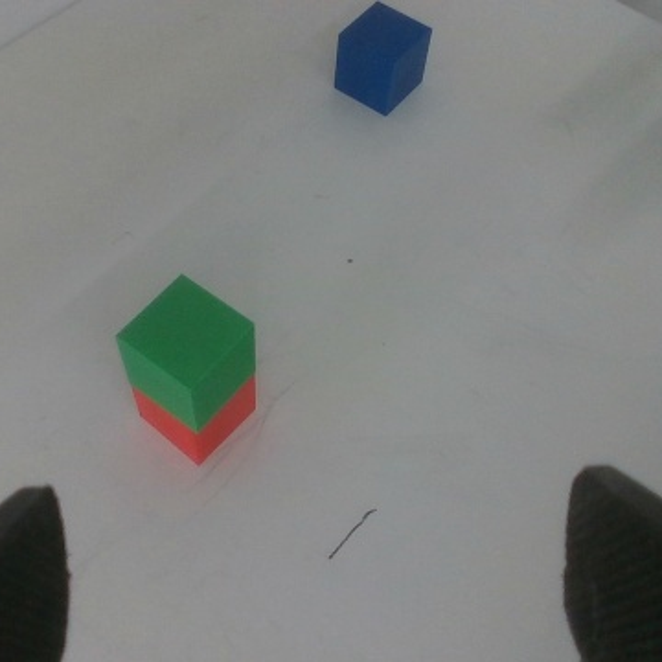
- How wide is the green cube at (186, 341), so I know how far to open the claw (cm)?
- 6.8 centimetres
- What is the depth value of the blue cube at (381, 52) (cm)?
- 61.3 centimetres
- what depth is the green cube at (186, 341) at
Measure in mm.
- 418 millimetres
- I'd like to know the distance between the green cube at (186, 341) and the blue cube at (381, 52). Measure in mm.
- 310 millimetres
